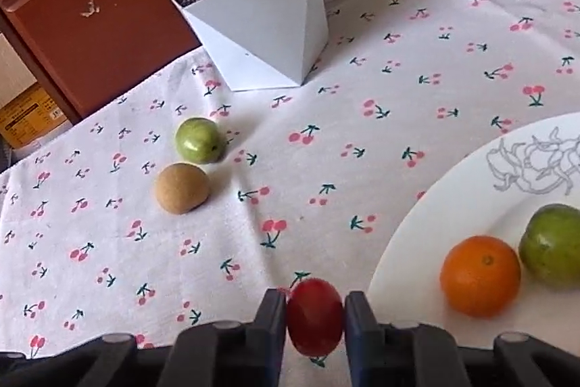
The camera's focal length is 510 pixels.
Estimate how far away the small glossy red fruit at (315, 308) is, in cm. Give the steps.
Actual span ≈ 2.3 cm
Opposite edges: (315, 277), (315, 359)
Apparent span = 359 − 277 = 82 px
Depth = focal length × actual span ÷ apparent span = 510 × 2.3 ÷ 82 = 14.3 cm
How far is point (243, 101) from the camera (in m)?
0.33
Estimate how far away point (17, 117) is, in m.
0.50
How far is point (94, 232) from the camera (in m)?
0.29
